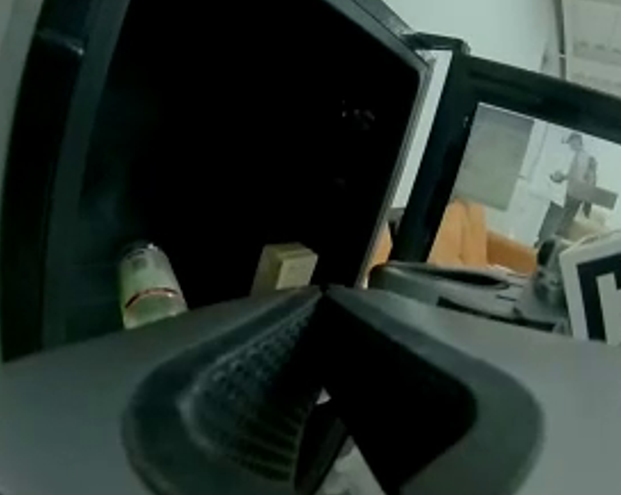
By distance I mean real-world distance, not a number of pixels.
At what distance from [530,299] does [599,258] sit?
5.5 centimetres

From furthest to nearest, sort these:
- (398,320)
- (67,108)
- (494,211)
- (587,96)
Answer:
(494,211), (587,96), (67,108), (398,320)

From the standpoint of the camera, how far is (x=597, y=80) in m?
4.18

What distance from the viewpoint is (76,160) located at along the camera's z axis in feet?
0.44

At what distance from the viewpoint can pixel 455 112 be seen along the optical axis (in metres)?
0.33

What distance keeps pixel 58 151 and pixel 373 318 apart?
0.14 m

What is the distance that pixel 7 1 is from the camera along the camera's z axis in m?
0.26

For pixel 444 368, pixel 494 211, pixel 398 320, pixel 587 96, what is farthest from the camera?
pixel 494 211

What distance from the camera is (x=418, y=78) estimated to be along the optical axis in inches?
13.29

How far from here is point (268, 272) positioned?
0.41 m

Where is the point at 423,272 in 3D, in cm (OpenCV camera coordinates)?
(8.0, 2.0, 24.9)

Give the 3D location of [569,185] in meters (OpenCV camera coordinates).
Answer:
(0.290, -0.049, 0.333)

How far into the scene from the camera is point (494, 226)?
38.6 cm

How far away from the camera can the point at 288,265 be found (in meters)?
0.39

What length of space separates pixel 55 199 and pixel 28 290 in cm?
4.9

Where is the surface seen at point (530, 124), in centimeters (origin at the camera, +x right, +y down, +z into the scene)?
(24.5, -12.0, 32.4)

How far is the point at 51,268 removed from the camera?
151 millimetres

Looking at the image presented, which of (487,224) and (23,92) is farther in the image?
(487,224)

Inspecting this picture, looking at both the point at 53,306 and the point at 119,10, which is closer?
the point at 119,10

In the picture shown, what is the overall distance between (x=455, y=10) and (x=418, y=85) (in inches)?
43.74

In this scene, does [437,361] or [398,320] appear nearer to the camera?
[437,361]

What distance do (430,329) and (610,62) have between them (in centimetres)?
590.3

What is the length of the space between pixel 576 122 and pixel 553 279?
22.7cm
